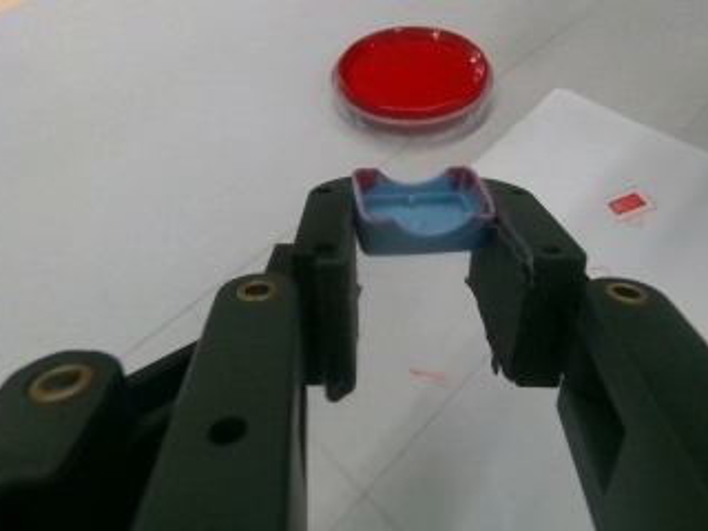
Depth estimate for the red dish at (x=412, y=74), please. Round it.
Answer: 9 inches from the camera.
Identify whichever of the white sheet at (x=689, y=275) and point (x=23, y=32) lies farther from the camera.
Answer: The more distant is point (x=23, y=32).
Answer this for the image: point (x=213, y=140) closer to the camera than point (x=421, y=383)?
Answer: No.
